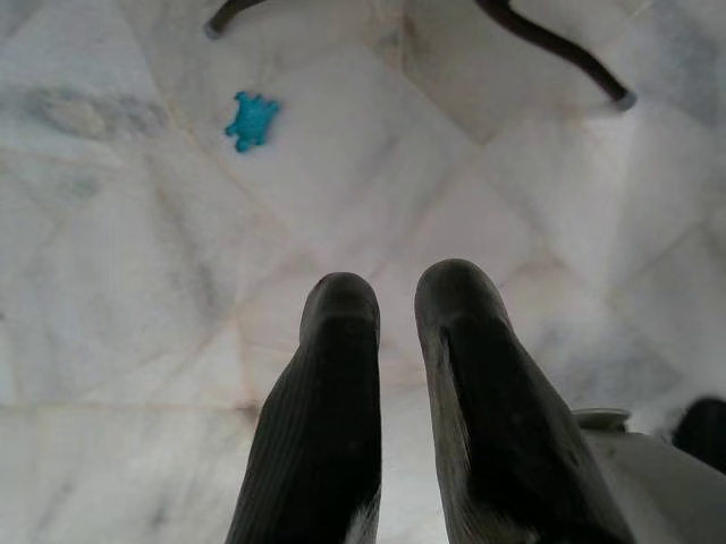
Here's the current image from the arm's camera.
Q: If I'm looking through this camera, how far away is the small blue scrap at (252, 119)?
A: approximately 68.8 centimeters
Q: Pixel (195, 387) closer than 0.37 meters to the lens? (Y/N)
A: N
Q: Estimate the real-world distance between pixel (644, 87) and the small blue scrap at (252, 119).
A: approximately 56.6 centimeters
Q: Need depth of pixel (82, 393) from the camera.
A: approximately 72.2 centimeters
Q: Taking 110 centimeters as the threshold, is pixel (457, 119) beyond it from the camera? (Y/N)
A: N
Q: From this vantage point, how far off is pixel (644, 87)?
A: approximately 64.3 centimeters
